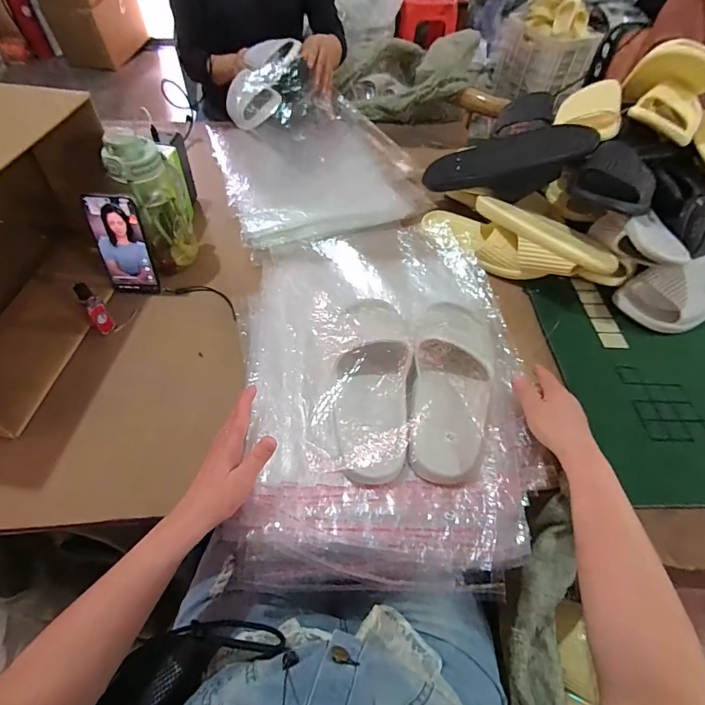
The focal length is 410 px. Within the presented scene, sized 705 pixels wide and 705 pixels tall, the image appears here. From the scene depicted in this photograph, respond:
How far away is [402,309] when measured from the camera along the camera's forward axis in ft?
2.104

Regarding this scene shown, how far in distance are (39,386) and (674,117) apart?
1055 millimetres

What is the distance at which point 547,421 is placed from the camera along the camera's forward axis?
0.471 metres

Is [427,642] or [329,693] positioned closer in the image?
[329,693]

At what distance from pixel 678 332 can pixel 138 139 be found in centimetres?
84.8

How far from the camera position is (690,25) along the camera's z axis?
98.7cm

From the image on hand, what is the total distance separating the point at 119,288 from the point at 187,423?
0.260 metres

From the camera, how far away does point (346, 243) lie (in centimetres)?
68.8

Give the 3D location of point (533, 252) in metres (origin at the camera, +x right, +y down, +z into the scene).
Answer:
(0.287, -0.160, 0.667)

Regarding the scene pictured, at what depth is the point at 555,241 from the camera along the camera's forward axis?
25.81 inches

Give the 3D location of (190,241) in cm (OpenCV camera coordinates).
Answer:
(-27.4, -18.8, 68.1)

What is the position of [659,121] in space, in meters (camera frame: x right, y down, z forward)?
(0.499, -0.378, 0.690)

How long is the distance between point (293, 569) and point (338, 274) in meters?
0.424

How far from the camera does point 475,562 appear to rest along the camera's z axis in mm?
435

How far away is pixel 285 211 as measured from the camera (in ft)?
2.462

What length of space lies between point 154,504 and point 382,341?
37.2 cm

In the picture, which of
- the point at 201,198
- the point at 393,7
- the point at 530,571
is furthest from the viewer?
the point at 393,7

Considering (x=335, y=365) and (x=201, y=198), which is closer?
(x=335, y=365)

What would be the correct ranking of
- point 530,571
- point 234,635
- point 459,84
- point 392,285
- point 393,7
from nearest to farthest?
point 234,635 → point 530,571 → point 392,285 → point 459,84 → point 393,7

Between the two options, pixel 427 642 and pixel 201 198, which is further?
pixel 201 198

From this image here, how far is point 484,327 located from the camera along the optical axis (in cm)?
59.5

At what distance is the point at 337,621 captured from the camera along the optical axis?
48.5 centimetres

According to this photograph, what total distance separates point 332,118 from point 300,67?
116mm
